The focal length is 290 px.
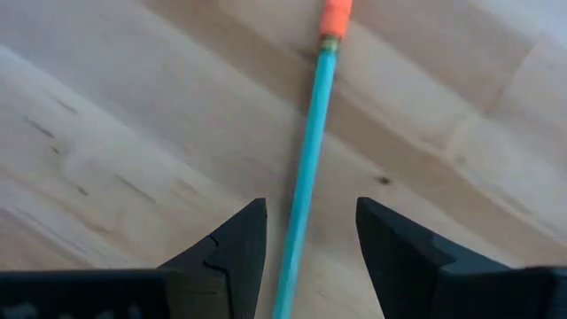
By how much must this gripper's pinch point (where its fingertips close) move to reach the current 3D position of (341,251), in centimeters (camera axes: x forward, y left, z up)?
(1.7, -1.3, -2.1)

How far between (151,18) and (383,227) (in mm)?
117

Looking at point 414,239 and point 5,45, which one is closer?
point 414,239

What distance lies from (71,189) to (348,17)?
0.134 metres

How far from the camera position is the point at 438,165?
0.126m

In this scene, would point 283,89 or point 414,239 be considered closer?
point 414,239

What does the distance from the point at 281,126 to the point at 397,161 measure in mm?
53

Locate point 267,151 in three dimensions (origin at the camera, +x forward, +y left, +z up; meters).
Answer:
(0.122, 0.009, 0.004)

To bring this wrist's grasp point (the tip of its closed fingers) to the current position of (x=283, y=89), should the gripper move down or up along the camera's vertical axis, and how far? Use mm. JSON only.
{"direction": "up", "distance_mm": 48}

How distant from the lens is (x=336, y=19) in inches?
4.46

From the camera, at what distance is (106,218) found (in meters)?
0.120

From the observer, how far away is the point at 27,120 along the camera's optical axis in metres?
0.116

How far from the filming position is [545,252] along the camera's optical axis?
13.2cm

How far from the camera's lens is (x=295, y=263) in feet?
0.390

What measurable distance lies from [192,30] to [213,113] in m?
0.035

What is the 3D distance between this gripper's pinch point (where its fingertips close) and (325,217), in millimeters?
18

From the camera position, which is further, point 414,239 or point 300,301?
point 300,301

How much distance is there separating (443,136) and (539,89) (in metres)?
0.048

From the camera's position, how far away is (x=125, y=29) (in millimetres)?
115

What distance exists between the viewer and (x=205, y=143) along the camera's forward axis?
0.395 feet

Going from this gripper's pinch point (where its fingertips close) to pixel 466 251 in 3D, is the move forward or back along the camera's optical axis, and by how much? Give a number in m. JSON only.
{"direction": "back", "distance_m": 0.044}

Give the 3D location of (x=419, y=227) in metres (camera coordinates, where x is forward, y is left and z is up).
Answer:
(0.079, -0.036, -0.018)

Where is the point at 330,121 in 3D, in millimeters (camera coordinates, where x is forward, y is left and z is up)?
(123, -18, 17)

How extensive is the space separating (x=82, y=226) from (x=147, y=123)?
51 mm

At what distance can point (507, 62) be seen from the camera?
0.125 metres
